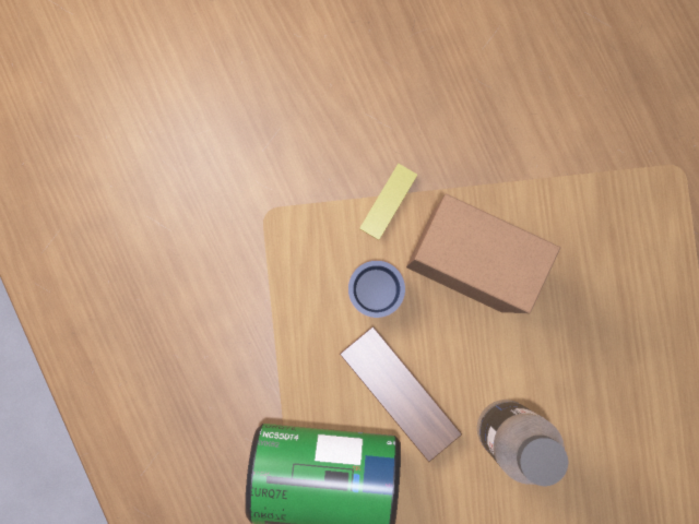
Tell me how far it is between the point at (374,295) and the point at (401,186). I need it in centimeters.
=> 9.1 cm
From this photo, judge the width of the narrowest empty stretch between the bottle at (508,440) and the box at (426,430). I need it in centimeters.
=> 1.3 cm
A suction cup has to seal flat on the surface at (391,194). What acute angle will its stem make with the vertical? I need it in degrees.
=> 0 degrees
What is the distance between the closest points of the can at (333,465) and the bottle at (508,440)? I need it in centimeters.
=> 6.3 cm
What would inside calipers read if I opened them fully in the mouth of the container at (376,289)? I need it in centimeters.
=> 3.6 cm
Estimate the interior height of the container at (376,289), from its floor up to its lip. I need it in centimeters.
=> 3.0 cm
